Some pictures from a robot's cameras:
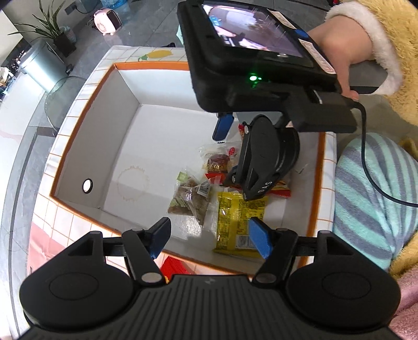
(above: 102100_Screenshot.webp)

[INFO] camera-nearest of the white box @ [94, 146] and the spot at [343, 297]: the spot at [343, 297]
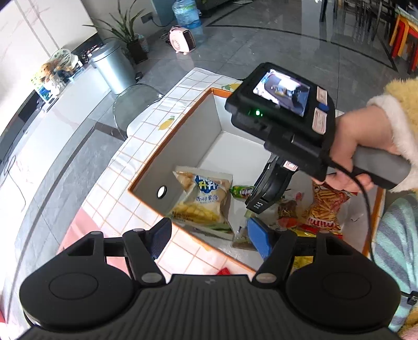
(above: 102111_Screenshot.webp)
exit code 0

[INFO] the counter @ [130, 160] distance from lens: 39.7 cm
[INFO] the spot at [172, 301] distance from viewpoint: 4.9 cm
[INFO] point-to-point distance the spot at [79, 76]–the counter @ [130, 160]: 134.8 cm
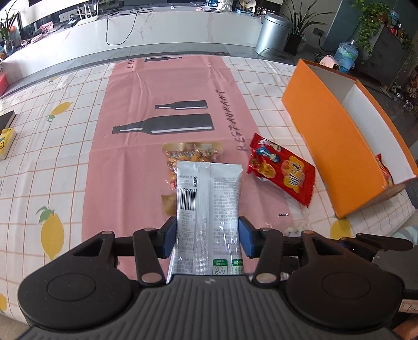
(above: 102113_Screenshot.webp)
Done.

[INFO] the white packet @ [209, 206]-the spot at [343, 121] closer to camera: the white packet @ [209, 206]
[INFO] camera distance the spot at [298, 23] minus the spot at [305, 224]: 110.7 cm
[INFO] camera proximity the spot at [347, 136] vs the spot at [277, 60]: the spot at [347, 136]
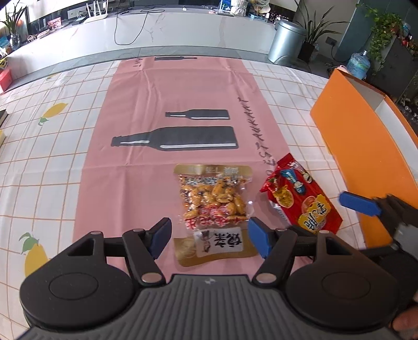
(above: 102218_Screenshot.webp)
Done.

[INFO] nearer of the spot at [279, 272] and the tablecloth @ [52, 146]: the spot at [279, 272]
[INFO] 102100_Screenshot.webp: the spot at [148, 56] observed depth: 37.8 cm
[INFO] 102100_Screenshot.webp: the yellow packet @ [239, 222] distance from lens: 23.9 cm
